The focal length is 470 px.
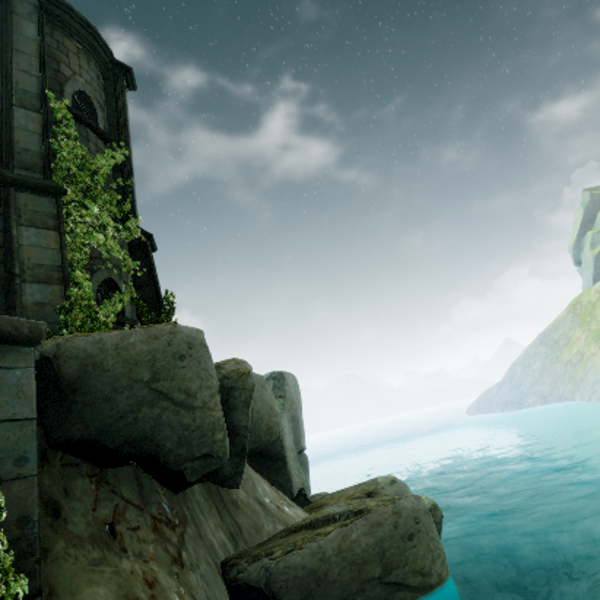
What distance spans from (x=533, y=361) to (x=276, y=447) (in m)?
50.7

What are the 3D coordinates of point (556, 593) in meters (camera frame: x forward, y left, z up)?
(22.39, -12.94, -14.67)

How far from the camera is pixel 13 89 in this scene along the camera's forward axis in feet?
35.7

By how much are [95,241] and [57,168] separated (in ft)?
5.89

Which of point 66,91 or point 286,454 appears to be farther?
point 286,454

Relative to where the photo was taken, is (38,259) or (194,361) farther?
(38,259)

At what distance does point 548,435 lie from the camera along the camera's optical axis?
42256 millimetres

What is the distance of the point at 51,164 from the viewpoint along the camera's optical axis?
11110mm

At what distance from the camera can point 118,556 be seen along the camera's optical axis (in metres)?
7.09

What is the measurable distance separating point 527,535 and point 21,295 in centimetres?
2800

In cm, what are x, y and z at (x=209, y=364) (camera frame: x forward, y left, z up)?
(867, 152, -112)

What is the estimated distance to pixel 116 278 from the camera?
11757 mm

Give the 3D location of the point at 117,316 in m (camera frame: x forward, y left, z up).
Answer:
(11.23, 3.97, -0.33)

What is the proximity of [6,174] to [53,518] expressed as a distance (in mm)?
6533

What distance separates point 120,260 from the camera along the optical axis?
40.1 ft

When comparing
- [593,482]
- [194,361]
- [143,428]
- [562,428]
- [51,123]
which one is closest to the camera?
[143,428]

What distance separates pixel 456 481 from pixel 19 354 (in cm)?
4627

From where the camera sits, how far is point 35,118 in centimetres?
1098

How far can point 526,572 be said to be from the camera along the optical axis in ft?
78.3

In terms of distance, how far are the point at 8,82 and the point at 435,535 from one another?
1285cm

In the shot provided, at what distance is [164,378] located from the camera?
321 inches

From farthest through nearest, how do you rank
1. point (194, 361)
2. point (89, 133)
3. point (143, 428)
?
point (89, 133), point (194, 361), point (143, 428)

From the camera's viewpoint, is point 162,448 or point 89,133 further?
point 89,133
